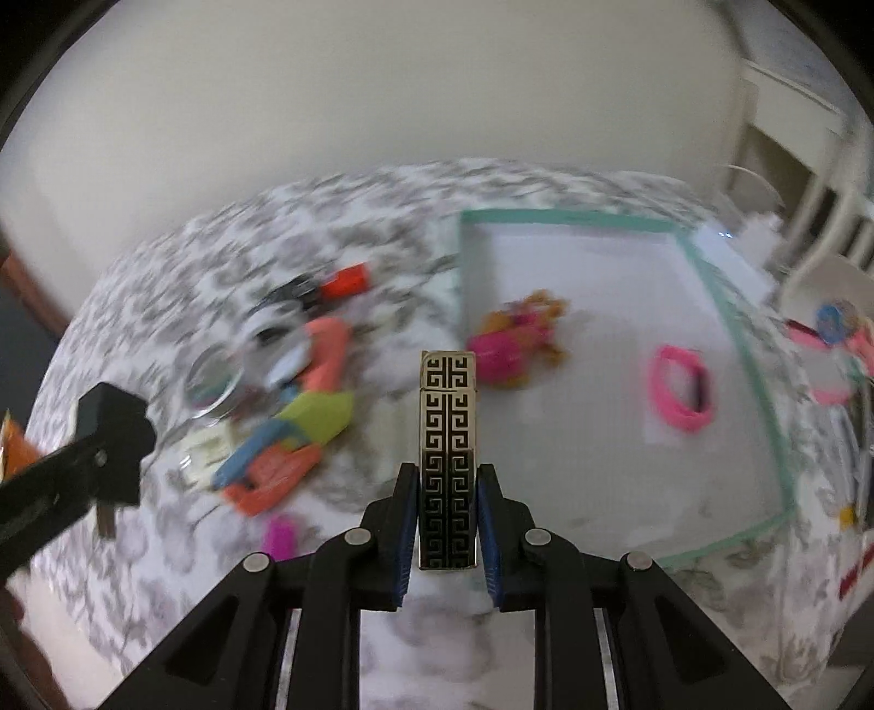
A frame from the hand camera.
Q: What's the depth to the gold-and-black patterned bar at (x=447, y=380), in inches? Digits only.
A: 4.5
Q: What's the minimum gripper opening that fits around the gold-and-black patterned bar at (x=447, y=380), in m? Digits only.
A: 0.018
